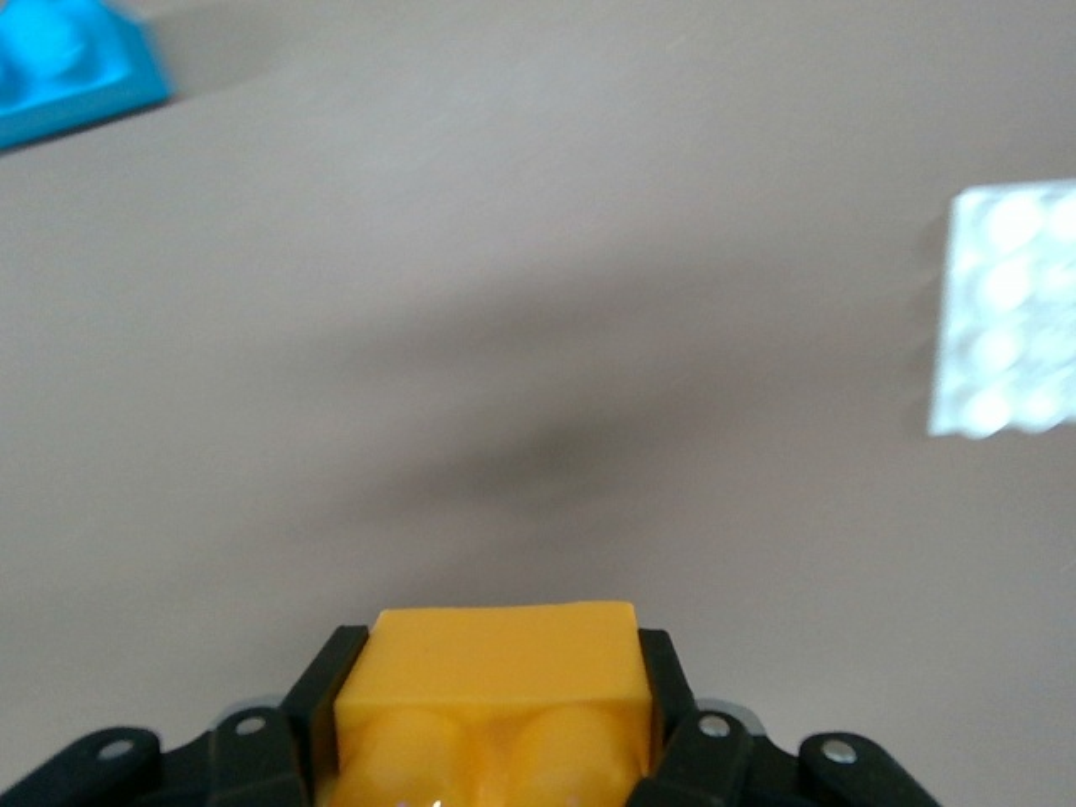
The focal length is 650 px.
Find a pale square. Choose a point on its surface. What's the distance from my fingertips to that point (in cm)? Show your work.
Where the fingertips would meet: pixel (502, 657), depth: about 16.4 cm
Pale square: pixel (1006, 311), depth: about 32.6 cm
Ahead = object depth - fingertip depth = 32.6 - 16.4 = 16.2 cm
Right of the fingertips: about 24.4 cm
Down from the fingertips: about -11.2 cm
Distance = sqrt(ahead^2 + right^2 + down^2) = sqrt(16.2^2 + 24.4^2 + (-11.2)^2) = 31.4 cm
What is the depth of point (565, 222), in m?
0.316
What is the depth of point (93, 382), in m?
0.324
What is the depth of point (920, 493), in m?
0.372
